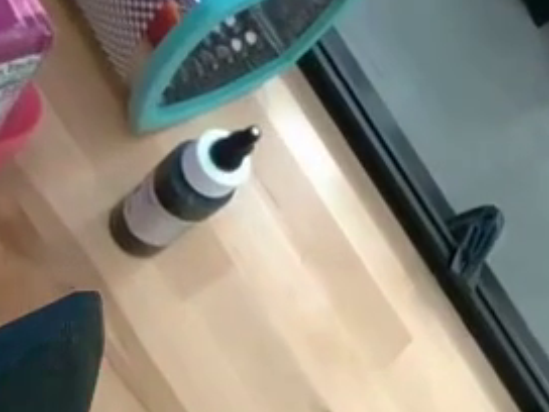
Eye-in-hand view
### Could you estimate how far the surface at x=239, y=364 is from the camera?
around 36.4 cm

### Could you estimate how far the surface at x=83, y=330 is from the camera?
around 9.9 cm

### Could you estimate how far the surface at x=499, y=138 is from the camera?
around 219.1 cm

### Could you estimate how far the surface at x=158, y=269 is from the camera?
around 35.8 cm

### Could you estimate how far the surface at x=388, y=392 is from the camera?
around 41.3 cm

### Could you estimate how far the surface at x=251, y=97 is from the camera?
around 44.0 cm

